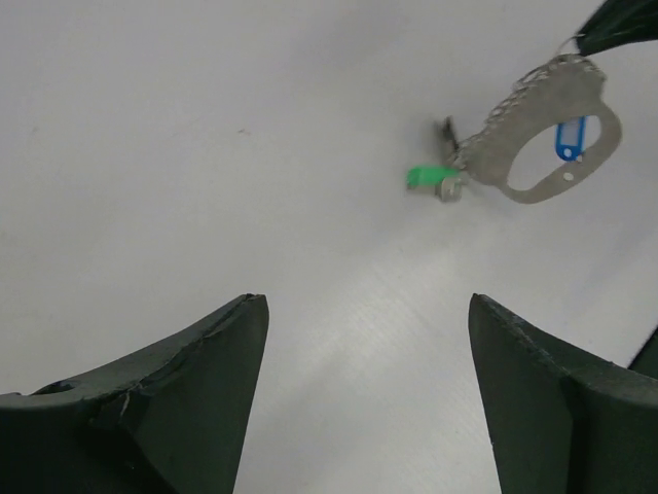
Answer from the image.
Prompt: Relative to the blue-tagged key at (571, 129), which way, left or right in the camera view, is the gripper's sideways misalignment? Answer in JSON.
Response: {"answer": "left"}

Prompt: Is the blue-tagged key at (571, 129) closer to the image's right edge than to its left edge? Answer in JSON.
Response: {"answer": "yes"}

